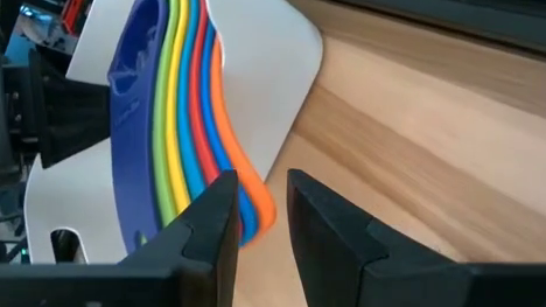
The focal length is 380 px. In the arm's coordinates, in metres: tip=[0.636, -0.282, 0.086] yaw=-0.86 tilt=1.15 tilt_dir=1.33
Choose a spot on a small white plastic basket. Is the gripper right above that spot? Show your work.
Small white plastic basket: at (271, 39)
Going straight down, the gripper lands at: (392, 214)
Error right in the picture ≈ -0.017 m
Error up in the picture ≈ 0.075 m
Picture right, in the arm's axes = (cos(yaw), sin(yaw)) = (cos(-0.86), sin(-0.86)) = (0.652, -0.758)
Picture up, in the arm's axes = (-sin(yaw), cos(yaw)) = (0.758, 0.652)
Move = error right · picture right + error up · picture up = -0.017 · (0.652, -0.758) + 0.075 · (0.758, 0.652) = (0.046, 0.062) m
New position = tip + move = (0.636, -0.282) + (0.046, 0.062) = (0.682, -0.220) m
Length of the move = √(0.046² + 0.062²) = 0.077 m
Lined up (within 0.02 m)? 0.077 ≥ 0.02, so no
